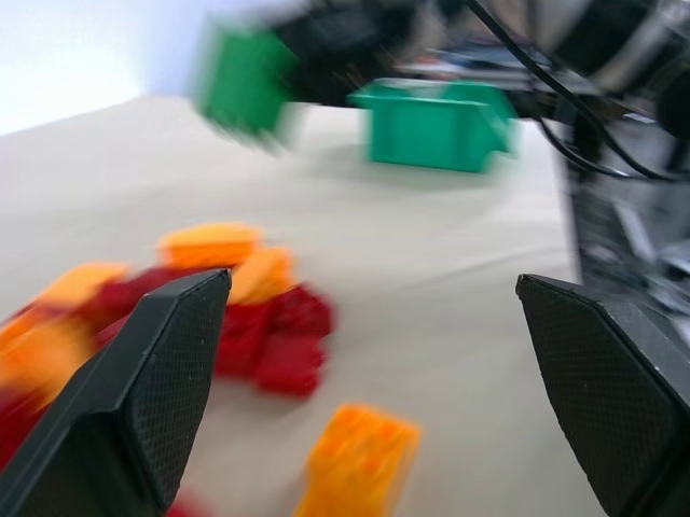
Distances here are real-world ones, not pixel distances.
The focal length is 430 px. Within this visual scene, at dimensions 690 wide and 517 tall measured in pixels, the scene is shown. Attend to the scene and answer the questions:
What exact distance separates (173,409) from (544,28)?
11.50 inches

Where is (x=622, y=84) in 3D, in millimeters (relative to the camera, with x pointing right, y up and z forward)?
(177, 112, 267)

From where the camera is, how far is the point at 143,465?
6.1cm

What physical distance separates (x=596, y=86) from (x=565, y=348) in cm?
26.7

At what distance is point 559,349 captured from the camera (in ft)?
0.277

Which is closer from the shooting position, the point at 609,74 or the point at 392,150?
the point at 609,74

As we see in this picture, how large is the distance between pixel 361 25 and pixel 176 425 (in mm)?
215

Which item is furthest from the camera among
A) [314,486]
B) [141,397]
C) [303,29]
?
[303,29]

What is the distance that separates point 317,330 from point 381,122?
0.333 m

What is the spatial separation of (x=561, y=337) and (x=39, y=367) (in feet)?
0.653

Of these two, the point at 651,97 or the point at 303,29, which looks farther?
the point at 651,97

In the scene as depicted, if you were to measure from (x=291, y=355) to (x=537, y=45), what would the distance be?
9.49 inches

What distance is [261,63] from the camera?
215 mm

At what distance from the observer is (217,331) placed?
0.094m

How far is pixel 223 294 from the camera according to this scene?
0.098 m

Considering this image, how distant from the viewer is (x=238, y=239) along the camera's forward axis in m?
0.273

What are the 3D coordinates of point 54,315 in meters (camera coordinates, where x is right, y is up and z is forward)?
(-0.144, -0.027, 0.208)

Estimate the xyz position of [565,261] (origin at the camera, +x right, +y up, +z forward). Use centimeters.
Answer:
(17.0, -0.1, 32.6)

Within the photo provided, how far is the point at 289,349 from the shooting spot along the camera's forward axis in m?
0.218

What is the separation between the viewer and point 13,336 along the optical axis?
19.1 cm

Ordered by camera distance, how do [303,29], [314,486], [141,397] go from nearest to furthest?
[141,397] < [314,486] < [303,29]

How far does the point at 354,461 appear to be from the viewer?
154 mm
